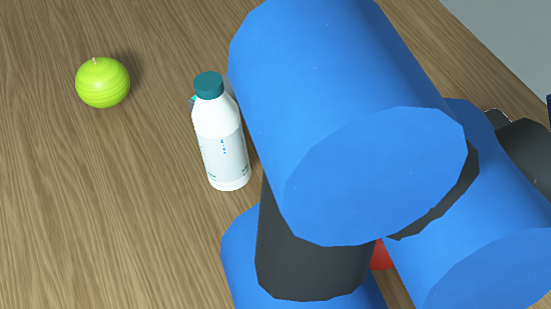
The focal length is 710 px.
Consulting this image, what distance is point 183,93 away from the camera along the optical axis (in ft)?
3.07

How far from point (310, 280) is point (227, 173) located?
0.35 meters

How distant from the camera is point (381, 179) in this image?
0.37m

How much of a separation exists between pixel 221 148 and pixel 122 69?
0.729 ft

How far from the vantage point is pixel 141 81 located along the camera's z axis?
96.0 centimetres

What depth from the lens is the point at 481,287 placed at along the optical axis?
41.9 centimetres

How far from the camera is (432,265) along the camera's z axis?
1.323 feet

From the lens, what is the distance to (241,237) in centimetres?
53.1

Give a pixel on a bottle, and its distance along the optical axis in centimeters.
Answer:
(219, 133), 74.7 centimeters

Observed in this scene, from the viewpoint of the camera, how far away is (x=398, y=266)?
1.439ft

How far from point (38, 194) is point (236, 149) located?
247 mm

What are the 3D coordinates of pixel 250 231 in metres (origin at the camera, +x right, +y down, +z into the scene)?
(-0.018, 0.057, 0.529)

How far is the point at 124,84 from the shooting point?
35.64 inches

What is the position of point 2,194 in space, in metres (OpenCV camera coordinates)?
(-0.315, 0.046, 0.851)
